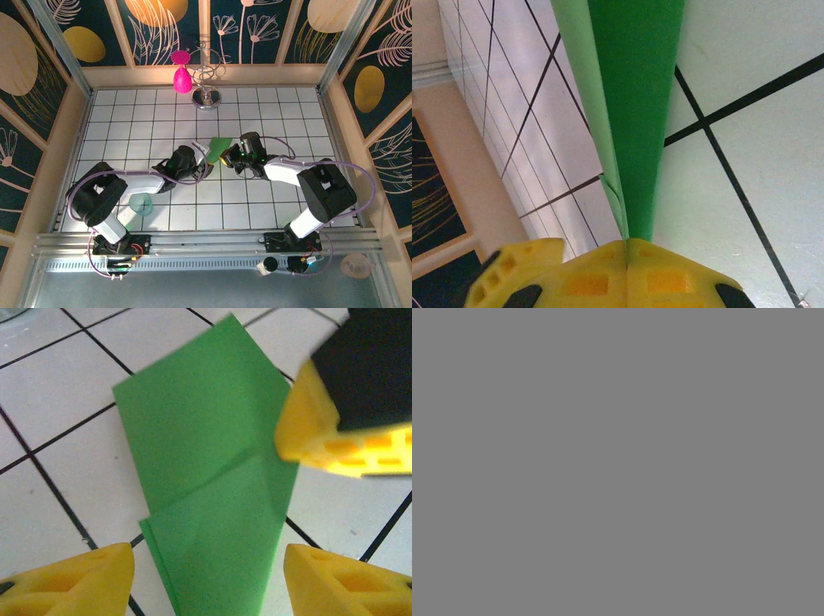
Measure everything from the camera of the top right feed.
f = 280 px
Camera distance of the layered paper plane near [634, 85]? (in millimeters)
Approximately 133 millimetres.

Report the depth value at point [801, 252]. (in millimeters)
About 107 millimetres.

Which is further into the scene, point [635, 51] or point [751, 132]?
point [635, 51]

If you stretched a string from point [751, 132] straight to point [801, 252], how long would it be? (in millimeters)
~51 millimetres

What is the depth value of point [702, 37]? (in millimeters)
The camera is 107 millimetres from point [702, 37].

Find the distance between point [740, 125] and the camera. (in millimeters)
Depth: 109 millimetres.

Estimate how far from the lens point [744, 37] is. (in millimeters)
Close to 95 millimetres.

